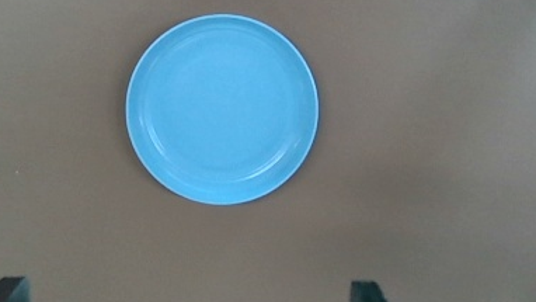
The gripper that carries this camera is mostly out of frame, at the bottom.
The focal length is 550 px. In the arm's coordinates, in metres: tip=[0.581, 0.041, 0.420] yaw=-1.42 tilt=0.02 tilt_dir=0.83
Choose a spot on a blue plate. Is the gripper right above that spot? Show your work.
Blue plate: pixel (222, 93)
Spot straight below the gripper: (222, 113)
Offset right in the picture ≈ 0.000 m
Offset up in the picture ≈ 0.021 m
Picture right, in the arm's axes = (cos(yaw), sin(yaw)) = (cos(-1.42), sin(-1.42)) = (0.150, -0.989)
Picture up, in the arm's axes = (-sin(yaw), cos(yaw)) = (0.989, 0.150)
Move = offset right · picture right + offset up · picture up = 0.000 · (0.150, -0.989) + 0.021 · (0.989, 0.150) = (0.021, 0.003) m
New position = tip + move = (0.581, 0.041) + (0.021, 0.003) = (0.602, 0.044) m
Length of the move = √(0.021² + 0.003²) = 0.021 m
Lined up (within 0.02 m)? 0.021 ≥ 0.02, so no
